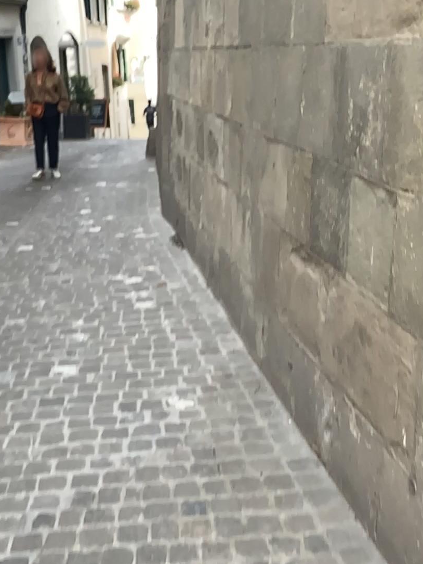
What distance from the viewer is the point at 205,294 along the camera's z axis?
4854mm

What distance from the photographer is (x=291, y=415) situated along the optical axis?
3.21 metres

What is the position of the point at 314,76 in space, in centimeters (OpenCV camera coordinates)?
(34, -68, 277)

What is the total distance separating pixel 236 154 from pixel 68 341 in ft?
4.13

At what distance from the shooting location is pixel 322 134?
2.74 metres

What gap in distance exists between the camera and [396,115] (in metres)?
2.14

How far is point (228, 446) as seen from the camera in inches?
120

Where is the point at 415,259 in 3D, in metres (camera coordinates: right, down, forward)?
(0.49, -0.05, 2.05)

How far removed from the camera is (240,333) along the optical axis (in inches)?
163

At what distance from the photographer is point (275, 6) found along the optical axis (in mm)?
3171

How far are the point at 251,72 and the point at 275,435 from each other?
1.53 m

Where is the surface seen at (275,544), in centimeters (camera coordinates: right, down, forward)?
(18, 75, 243)

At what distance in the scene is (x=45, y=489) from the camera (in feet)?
9.13

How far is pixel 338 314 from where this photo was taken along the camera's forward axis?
2.66 metres
